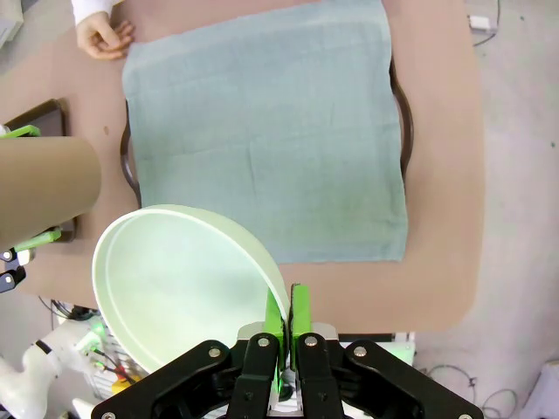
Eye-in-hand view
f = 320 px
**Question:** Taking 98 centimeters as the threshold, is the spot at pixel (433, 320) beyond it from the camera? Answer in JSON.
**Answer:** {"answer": false}

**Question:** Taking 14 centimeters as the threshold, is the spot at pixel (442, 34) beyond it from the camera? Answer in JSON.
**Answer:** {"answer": true}

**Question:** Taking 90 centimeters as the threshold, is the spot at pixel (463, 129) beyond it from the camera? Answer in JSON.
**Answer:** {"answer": false}

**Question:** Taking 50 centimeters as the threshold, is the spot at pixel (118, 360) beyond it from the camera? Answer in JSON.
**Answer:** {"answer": true}

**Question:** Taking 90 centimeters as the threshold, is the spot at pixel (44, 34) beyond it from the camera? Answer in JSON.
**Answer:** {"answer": true}

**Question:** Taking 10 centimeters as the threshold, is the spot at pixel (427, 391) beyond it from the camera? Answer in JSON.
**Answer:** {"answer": false}

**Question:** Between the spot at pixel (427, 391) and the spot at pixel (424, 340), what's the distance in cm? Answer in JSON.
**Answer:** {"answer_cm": 160.8}

